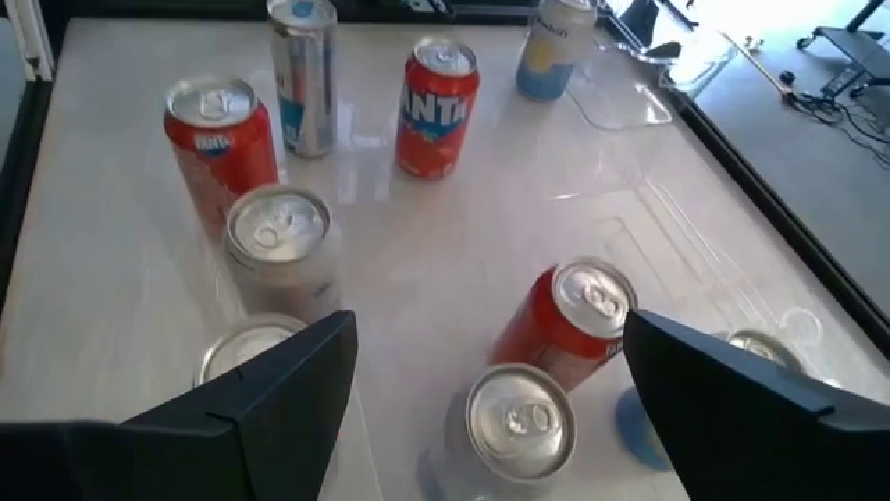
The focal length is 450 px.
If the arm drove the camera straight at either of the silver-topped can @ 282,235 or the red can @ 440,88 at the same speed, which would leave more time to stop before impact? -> the red can
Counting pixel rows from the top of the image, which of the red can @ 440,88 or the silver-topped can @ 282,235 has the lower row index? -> the red can
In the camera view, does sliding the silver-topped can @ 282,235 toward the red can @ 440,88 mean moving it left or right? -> right
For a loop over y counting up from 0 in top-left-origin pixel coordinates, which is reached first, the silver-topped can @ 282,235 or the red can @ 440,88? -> the red can
